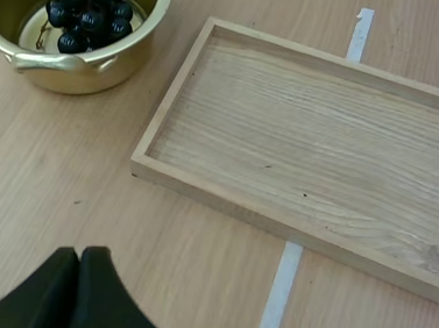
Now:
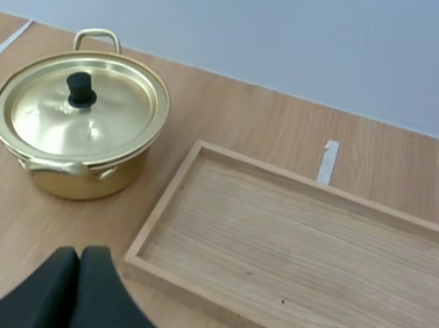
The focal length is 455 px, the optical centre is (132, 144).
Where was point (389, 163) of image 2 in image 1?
[432, 32]
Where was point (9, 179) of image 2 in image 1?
[1, 76]
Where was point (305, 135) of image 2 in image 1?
[335, 4]
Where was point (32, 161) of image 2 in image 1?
[18, 57]
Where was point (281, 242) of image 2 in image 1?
[304, 130]
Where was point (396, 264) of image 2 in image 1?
[432, 149]
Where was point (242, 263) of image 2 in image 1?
[261, 156]
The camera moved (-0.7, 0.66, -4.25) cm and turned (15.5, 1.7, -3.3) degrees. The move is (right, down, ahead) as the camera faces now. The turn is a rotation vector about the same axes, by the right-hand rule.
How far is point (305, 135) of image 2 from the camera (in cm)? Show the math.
Same point in image 1: (335, 4)
Lens distortion: small
Corrected for the turn = (335, 4) rotated by (-15.5, -1.7, 3.3) degrees = (315, 143)
Disparity in x = 315 - 305 = 10 px
Pixels from centre = 315 - 132 = 183 px
Depth = (focal length · move right - pixels from centre · move ahead) / disparity = (455 · (-0.7) - 183 · (-4.25)) / 10 = (-318.5 - (-777.75)) / 10 = 459.25 / 10 = 45.9 cm
